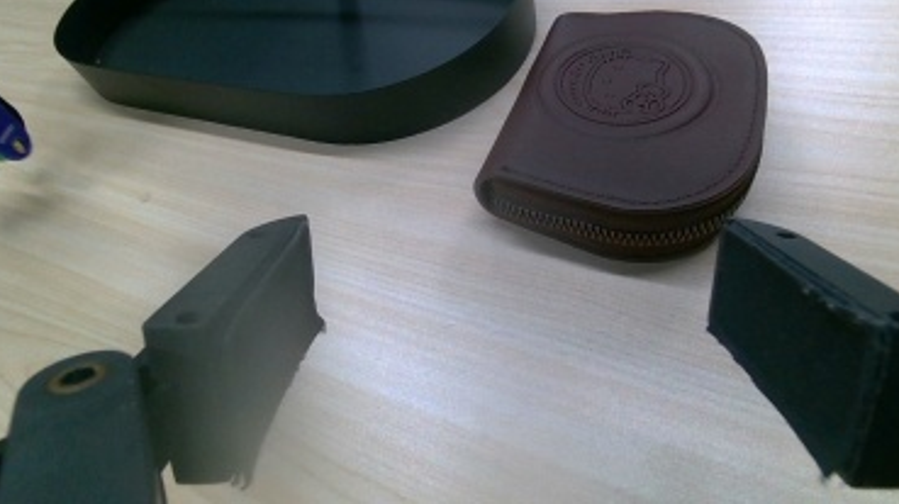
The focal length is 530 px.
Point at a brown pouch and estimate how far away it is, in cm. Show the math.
Position in the image: (622, 164)
Edge pixels: (523, 86), (754, 173)
Size in the image = sqrt((754 - 523)**2 + (173 - 86)**2) = 247 px
Physical size ~ 8.5 cm
Depth = focal length * physical size / size in the image = 530 * 8.5 / 247 = 18.2 cm
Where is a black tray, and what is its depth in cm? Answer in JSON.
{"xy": [322, 30], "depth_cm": 30.2}
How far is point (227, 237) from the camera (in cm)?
21.9
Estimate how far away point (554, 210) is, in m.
0.17
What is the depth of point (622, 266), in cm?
17.6
